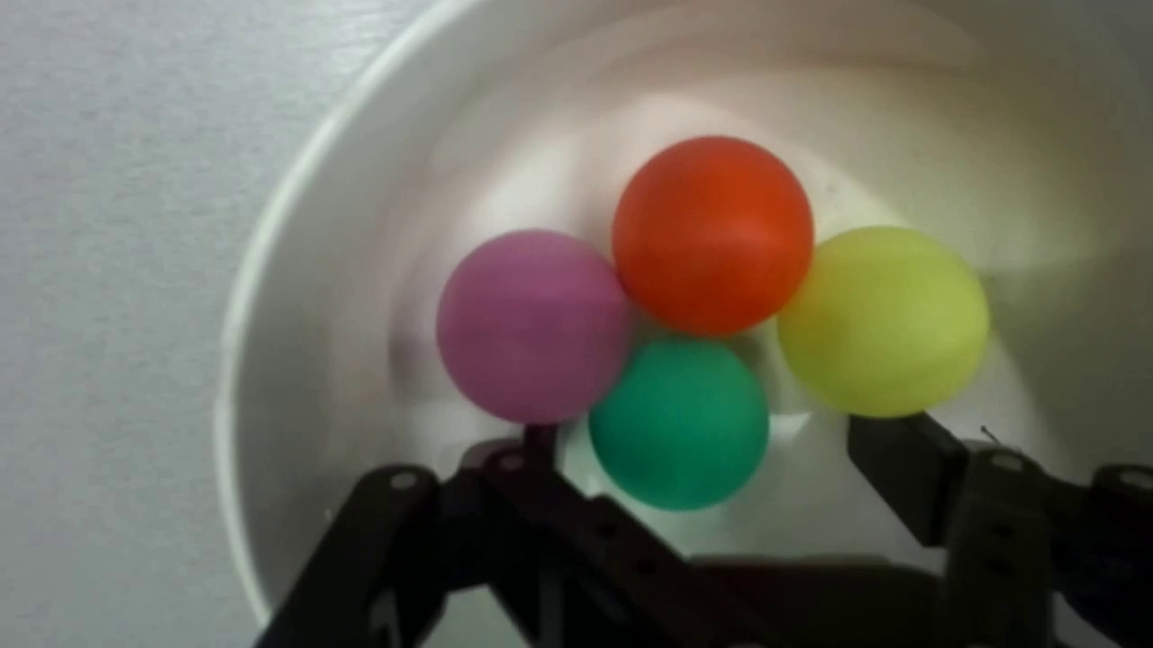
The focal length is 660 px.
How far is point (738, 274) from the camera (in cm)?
11.9
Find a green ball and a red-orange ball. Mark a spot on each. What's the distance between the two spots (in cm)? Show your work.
Green ball: at (678, 426), depth ≈ 13.3 cm
Red-orange ball: at (714, 214), depth ≈ 11.6 cm
Offset across the image ≈ 4.0 cm
Depth offset = 13.3 − 11.6 = 1.7 cm
Total distance = √(offset across the image² + depth offset²) = √(4.0² + 1.7²) = 4.3 cm
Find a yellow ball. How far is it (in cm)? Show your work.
Pixel: (883, 329)
Edges: (840, 409), (935, 240)
Size in the image = √((935 − 840)² + (409 − 240)²) = 194 px
Actual size ≈ 3.7 cm
Distance = focal length × actual size ÷ size in the image = 660 × 3.7 ÷ 194 = 12.6 cm
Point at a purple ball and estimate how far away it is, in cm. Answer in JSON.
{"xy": [534, 327], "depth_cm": 12.6}
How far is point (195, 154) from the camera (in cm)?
16.2
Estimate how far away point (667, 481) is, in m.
0.137
